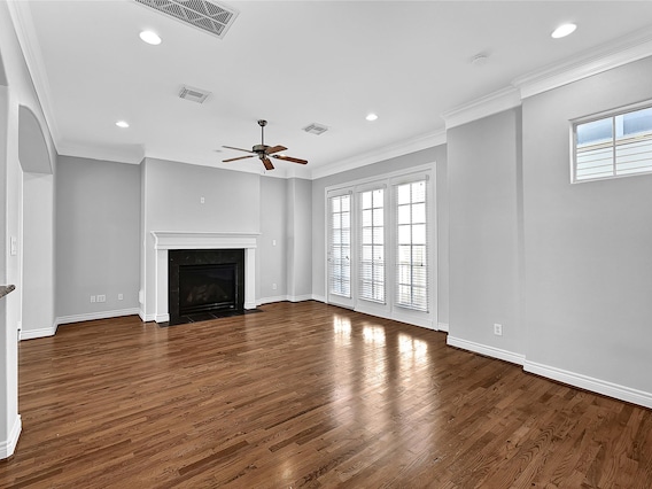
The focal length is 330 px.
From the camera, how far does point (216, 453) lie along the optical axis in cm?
205

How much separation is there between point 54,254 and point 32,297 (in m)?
0.68

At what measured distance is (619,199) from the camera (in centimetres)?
284

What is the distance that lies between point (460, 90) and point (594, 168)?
1.45m

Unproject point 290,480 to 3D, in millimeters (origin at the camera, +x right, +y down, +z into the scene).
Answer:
(-194, 1290, 1819)

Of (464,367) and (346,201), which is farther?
(346,201)

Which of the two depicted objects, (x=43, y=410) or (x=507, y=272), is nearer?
(x=43, y=410)

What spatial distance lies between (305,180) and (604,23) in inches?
215

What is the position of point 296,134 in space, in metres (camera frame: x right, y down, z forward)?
(-0.43, -1.60, 4.87)

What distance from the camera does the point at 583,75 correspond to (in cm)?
303

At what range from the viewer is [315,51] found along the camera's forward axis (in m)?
2.76

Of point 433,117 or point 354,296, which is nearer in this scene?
point 433,117

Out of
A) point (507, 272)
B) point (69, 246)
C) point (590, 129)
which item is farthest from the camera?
point (69, 246)

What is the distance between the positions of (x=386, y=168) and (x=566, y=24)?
3316 mm

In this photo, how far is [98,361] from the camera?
11.9 ft

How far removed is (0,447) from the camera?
6.38ft

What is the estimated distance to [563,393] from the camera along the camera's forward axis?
2.95 metres

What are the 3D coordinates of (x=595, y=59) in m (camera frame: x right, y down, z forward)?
(2.29, -1.58, 2.92)

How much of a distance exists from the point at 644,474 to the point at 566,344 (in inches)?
52.2

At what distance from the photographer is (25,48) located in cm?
246

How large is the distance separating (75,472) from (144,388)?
1111 millimetres

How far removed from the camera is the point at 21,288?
4365mm

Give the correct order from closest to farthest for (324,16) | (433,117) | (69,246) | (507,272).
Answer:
(324,16) → (507,272) → (433,117) → (69,246)
